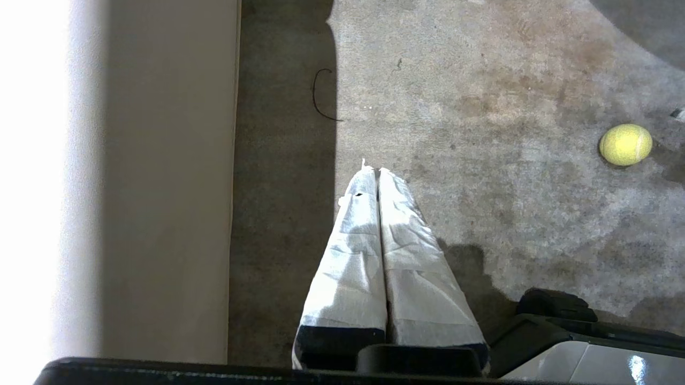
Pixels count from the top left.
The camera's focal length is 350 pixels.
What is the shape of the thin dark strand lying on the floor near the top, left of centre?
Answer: curved, like a hook
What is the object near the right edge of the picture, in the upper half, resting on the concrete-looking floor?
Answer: a tennis ball
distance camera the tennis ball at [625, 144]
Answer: Roughly 54.5 centimeters
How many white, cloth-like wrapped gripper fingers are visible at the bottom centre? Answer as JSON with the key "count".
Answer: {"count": 2}
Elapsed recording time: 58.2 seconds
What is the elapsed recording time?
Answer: 58.2 seconds
